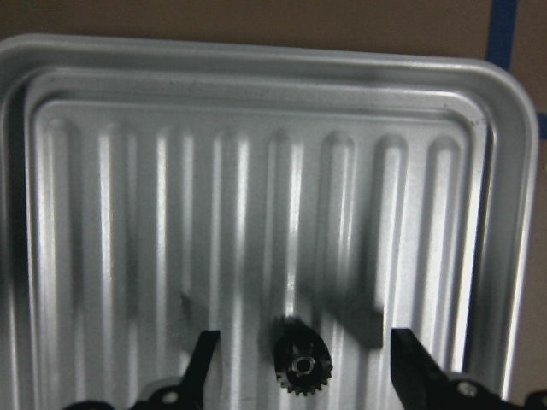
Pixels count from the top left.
What width must the gripper clear to close on the small black toothed bearing gear? In meters, please. Return JSON. Answer: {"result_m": 0.021}
Range to the small black toothed bearing gear? In meters, please. Return JSON. Answer: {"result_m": 0.148}
